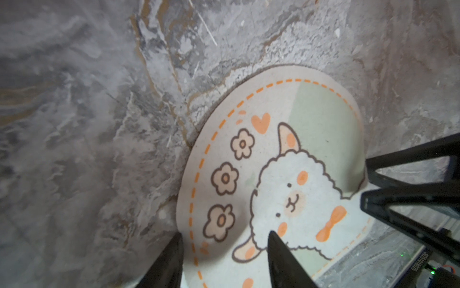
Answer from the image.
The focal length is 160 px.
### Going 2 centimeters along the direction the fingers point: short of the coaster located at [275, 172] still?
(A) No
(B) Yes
B

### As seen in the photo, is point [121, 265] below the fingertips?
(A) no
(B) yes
B

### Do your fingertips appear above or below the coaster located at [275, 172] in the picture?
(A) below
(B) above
A

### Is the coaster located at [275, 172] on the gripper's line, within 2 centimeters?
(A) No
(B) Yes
A

